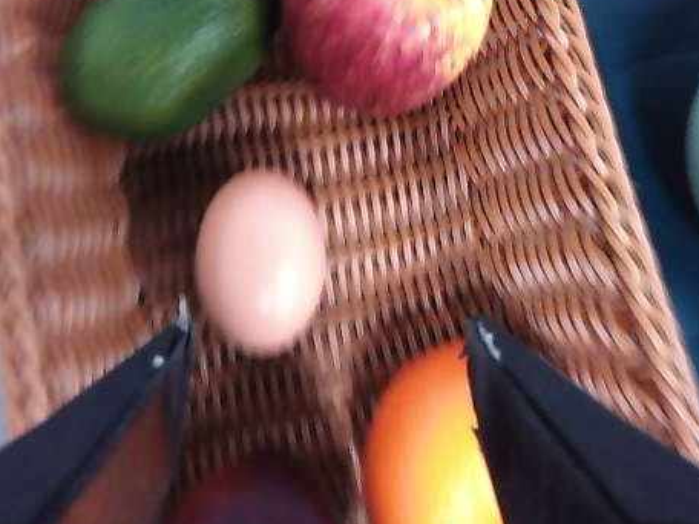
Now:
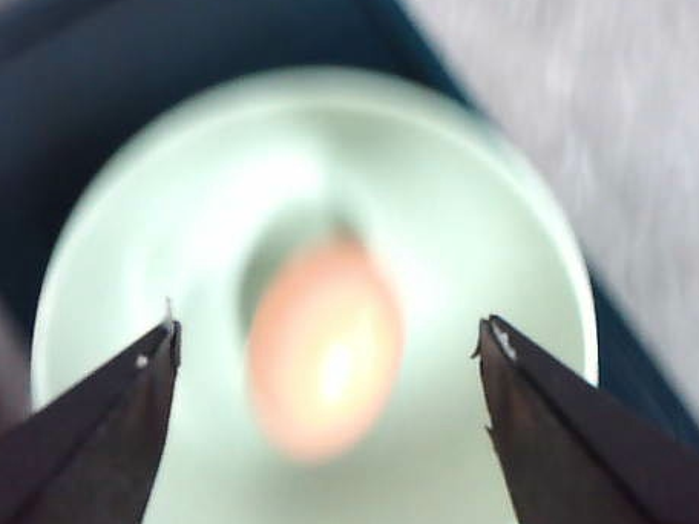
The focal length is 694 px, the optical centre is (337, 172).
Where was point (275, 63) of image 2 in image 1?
out of view
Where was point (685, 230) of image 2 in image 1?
out of view
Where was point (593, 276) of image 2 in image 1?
out of view
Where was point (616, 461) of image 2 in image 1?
on the gripper
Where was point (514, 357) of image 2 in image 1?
on the gripper
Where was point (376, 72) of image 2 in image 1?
out of view
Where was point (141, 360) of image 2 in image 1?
on the gripper
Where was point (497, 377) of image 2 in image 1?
on the gripper
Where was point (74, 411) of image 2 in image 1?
on the gripper
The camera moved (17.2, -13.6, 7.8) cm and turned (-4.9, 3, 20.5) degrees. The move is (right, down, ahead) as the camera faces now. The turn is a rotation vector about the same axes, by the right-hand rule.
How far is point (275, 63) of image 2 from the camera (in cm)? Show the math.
Same point in image 1: out of view, so can't triangulate
Depth by eye ~ 23.4 cm
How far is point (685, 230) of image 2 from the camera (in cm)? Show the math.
Same point in image 1: out of view, so can't triangulate
Depth by eye ~ 24.6 cm
